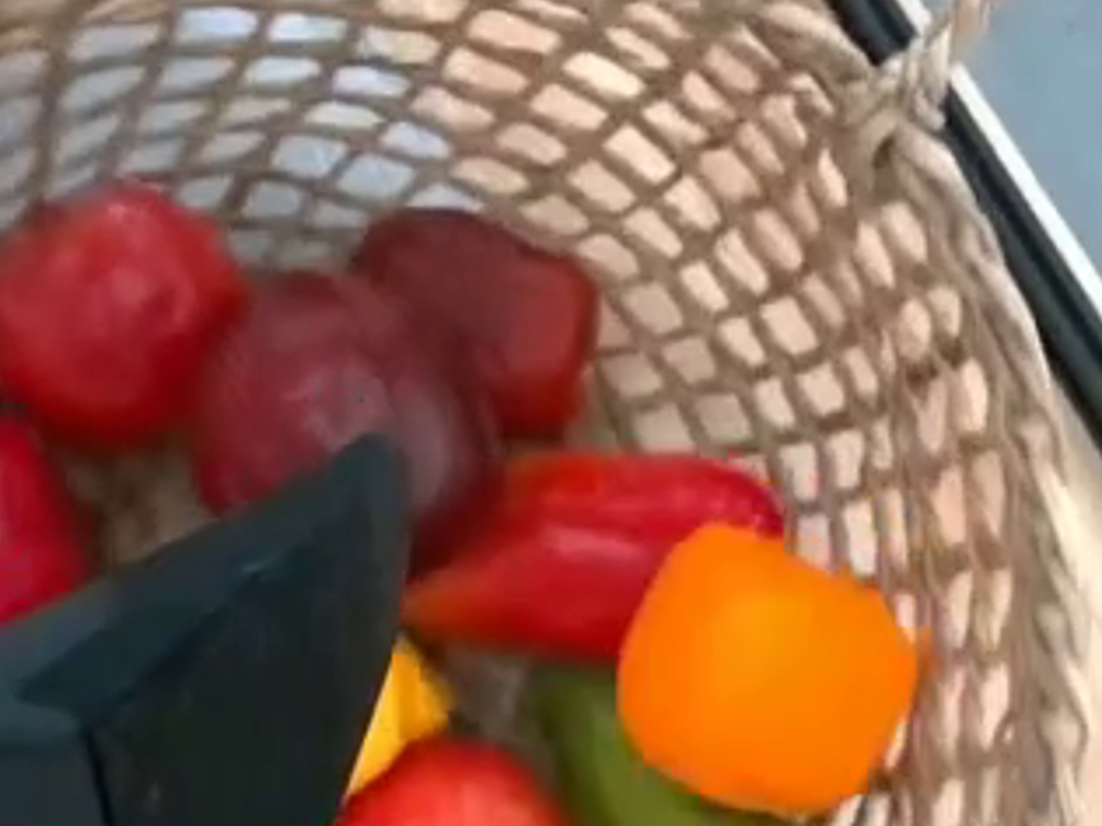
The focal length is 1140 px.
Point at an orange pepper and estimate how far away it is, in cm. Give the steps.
Pixel: (764, 663)
Opposite edges: (634, 615), (893, 745)
Apparent span = √((893 − 634)² + (745 − 615)²) = 290 px
Real span ≈ 7.2 cm
Depth = focal length × real span ÷ apparent span = 1140 × 7.2 ÷ 290 = 28.3 cm
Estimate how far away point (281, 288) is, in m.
0.314
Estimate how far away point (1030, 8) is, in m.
1.559
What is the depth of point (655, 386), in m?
0.405
